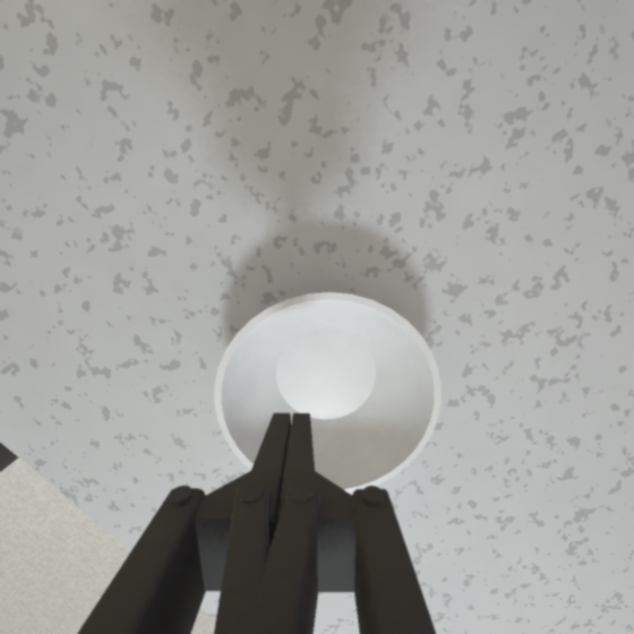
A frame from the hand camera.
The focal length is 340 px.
camera to the point at (444, 16) distance pls
Measure in centimetres.
13.7 centimetres.
I'd like the distance from the camera to the point at (178, 256). Measure in centimetres.
16.3 centimetres.
Estimate depth: the bowl at (335, 380). Measure in centimetres.
17.7 centimetres.
How far from the camera would you say the point at (211, 230) is in centimetres?
16.0 centimetres.
Could you tell me how far apart the point at (608, 245) and the bowl at (335, 380) really are in centimetres?
14.9 centimetres.
Tell me the distance from the viewpoint to the point at (486, 285). Measure in centimetres.
16.8 centimetres.
